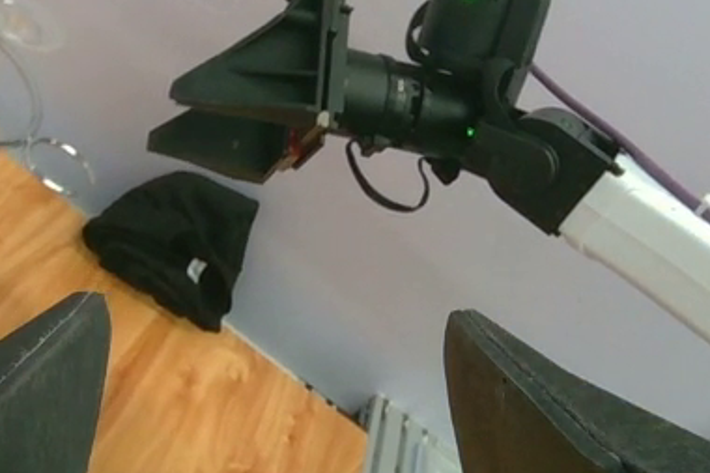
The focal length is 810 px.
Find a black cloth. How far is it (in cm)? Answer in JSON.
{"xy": [165, 238], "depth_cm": 78.0}
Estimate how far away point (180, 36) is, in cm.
80.2
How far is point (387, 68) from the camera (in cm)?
49.8
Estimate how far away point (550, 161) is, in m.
0.476
